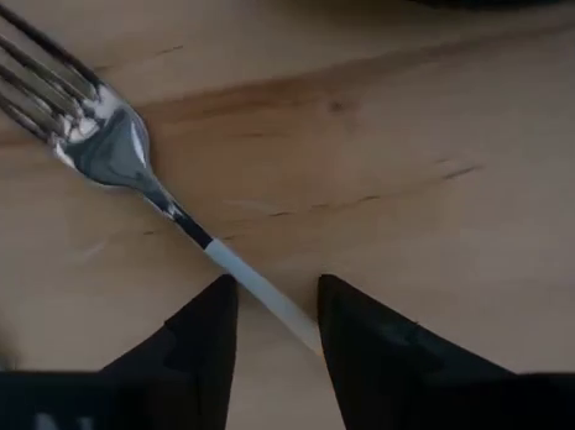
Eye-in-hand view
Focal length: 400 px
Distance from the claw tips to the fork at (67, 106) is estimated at 72 millimetres.
